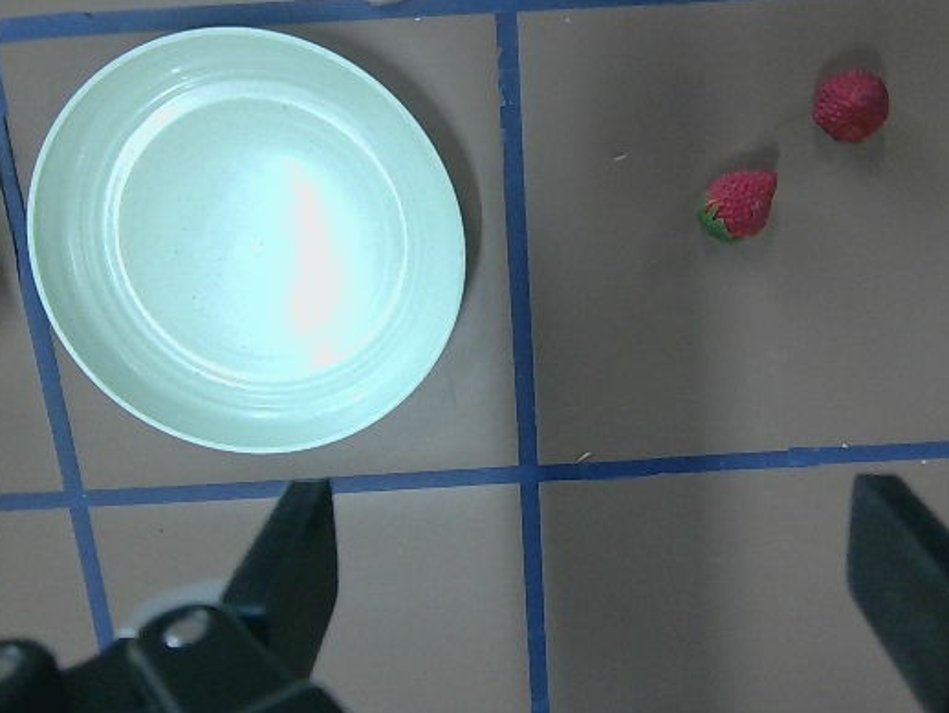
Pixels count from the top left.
1. From the tips of the fingers, how far forward along the approach axis is the strawberry @ [737, 211]? Measure in meters.
0.245 m in the pointing direction.
2. Give me the in-plane correction for aiming the gripper at the strawberry @ [737, 211]. Measure in meters.
Go 0.078 m right and 0.024 m up.
